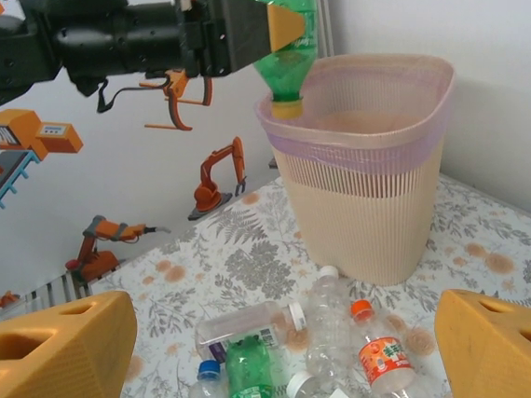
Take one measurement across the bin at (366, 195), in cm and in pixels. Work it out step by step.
Physical span ≈ 35.7 cm
Edges: (328, 265), (363, 55)
Span in the image = √((363 − 328)² + (265 − 55)²) = 213 px
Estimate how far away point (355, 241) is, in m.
0.544
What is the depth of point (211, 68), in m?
0.293
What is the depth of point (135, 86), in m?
0.708
